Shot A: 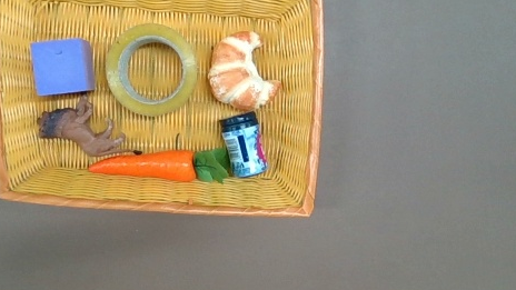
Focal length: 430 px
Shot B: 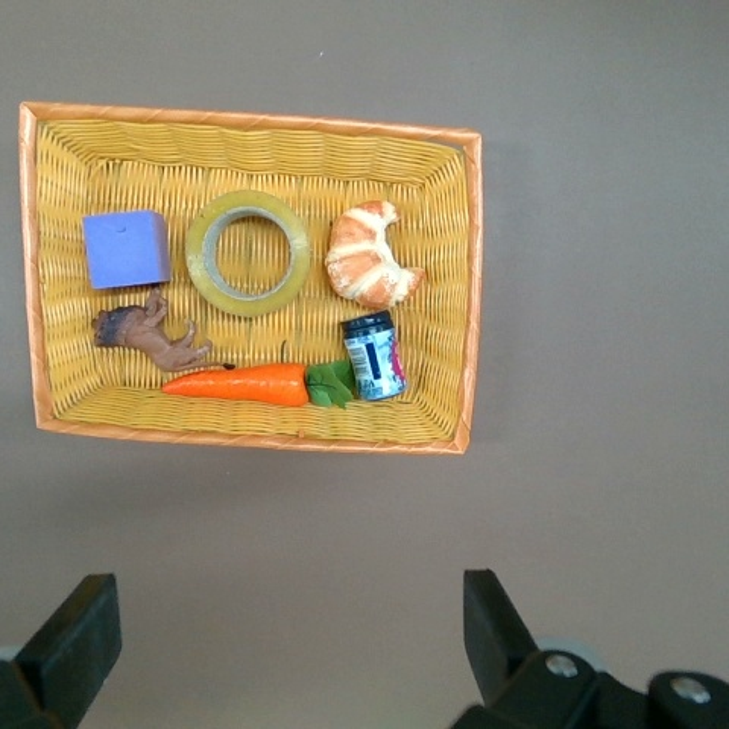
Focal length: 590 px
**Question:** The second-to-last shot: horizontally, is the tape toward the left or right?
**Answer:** left

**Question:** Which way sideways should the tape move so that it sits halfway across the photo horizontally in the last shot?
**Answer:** right

